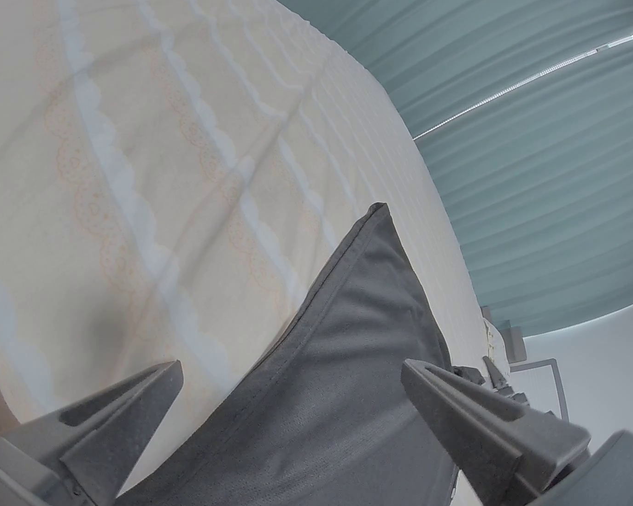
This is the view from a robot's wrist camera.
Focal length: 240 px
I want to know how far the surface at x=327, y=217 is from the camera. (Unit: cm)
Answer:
I'd say 23.0 centimetres.
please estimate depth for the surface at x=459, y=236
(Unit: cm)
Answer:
About 156.0 centimetres.
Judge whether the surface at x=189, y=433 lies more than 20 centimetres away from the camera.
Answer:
No
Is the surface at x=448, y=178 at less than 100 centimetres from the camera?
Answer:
No
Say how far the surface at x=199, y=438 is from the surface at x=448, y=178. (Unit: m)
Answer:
Close to 1.728 metres.
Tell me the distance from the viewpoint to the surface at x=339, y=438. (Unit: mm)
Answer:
Estimated at 151 millimetres.
